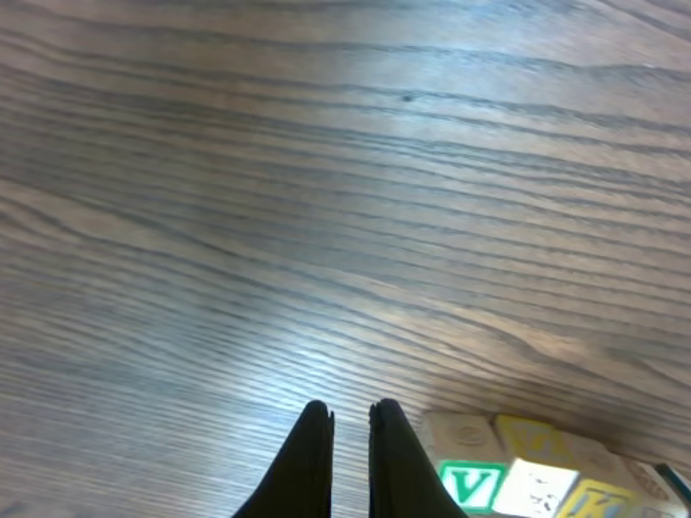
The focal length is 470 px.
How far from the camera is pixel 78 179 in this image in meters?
0.170

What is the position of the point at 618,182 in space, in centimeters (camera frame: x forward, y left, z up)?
(18.2, -10.6, 3.0)

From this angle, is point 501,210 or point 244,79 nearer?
point 244,79

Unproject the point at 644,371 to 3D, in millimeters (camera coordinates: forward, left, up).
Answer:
(217, -140, -53)

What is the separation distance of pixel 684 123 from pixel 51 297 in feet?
0.838

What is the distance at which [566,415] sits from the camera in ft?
0.736

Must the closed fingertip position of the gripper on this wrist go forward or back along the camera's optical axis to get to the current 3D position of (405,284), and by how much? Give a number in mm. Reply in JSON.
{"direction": "forward", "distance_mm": 98}

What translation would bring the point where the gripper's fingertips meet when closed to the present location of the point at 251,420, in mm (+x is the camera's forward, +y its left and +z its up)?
(120, 42, -41)

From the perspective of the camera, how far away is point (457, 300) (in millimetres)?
197

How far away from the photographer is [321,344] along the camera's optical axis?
202 mm

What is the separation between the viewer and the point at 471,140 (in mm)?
173

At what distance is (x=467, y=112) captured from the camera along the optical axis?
0.169m

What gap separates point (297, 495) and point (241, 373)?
15.2cm

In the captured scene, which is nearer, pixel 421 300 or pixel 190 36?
pixel 190 36

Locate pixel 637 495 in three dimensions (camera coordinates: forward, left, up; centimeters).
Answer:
(20.6, -13.0, -10.6)

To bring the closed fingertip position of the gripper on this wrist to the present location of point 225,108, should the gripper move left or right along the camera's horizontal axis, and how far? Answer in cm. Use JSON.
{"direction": "left", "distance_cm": 4.1}

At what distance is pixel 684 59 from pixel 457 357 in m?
0.142

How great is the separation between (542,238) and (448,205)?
4.2 cm

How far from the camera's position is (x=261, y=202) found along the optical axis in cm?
17.7

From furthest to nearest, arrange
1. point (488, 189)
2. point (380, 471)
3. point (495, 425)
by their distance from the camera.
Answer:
point (495, 425) → point (488, 189) → point (380, 471)

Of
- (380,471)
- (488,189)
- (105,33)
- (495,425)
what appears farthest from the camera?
(495,425)

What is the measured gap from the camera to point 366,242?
186mm

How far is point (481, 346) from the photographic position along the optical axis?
20.7 centimetres

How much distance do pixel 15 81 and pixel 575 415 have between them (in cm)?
27.0

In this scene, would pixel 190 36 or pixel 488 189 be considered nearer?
pixel 190 36

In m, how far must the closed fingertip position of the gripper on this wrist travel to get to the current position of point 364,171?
0.104

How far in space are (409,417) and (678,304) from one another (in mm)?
130
